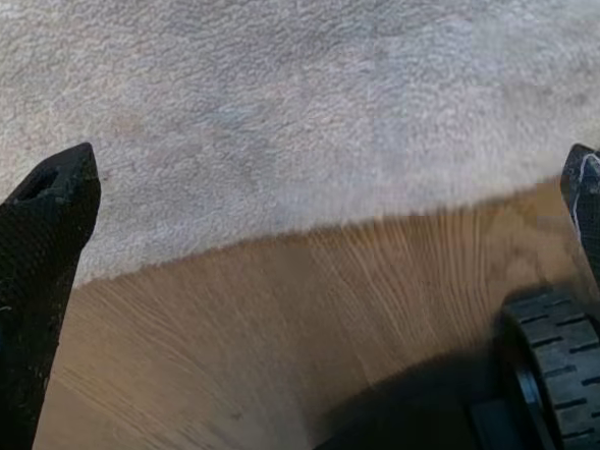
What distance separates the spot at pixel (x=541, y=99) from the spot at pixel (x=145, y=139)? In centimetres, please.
around 26cm
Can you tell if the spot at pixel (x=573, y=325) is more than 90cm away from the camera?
no
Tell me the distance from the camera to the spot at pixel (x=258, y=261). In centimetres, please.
around 52cm
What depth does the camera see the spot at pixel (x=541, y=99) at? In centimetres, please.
around 44cm
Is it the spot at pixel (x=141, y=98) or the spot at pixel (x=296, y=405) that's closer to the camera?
the spot at pixel (x=141, y=98)
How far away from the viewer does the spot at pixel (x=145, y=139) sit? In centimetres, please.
around 39cm
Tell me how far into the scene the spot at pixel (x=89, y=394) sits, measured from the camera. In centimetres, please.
around 63cm
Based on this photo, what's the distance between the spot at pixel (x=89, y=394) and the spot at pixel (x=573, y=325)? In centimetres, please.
around 44cm
